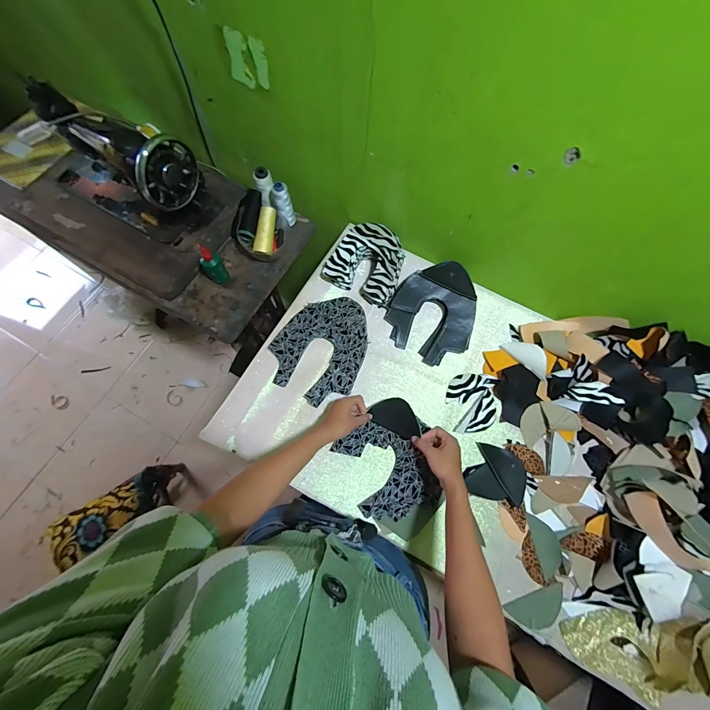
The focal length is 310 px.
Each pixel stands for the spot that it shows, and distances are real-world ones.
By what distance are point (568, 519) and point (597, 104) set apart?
668 millimetres

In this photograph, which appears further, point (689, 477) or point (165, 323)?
point (165, 323)

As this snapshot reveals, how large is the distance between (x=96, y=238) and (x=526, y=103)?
3.019 feet

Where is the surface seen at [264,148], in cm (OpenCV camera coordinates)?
(-21.2, -48.5, 73.1)

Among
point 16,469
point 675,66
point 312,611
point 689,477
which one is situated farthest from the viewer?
point 16,469

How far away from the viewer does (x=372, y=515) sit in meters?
0.58

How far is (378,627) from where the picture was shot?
0.797ft

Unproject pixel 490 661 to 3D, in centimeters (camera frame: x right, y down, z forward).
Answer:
(13.6, 30.8, 31.3)

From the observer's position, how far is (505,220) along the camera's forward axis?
57.6 centimetres

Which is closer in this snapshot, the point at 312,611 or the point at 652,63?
the point at 312,611

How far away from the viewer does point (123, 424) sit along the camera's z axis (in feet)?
4.36

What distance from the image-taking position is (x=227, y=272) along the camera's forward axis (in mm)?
738

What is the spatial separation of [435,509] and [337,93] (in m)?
0.77

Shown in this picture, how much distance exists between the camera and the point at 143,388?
4.569ft

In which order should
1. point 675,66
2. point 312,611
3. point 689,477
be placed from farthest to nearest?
point 689,477 → point 675,66 → point 312,611

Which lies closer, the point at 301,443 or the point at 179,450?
the point at 301,443

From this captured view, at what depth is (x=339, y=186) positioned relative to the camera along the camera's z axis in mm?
729

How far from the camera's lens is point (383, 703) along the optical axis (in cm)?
18.9

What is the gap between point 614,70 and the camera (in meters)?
0.35

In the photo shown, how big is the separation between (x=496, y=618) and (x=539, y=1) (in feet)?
2.26

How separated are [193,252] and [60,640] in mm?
754

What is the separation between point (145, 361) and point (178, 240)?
0.91 m

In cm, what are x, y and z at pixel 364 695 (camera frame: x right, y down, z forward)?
(0.6, 21.7, 19.8)
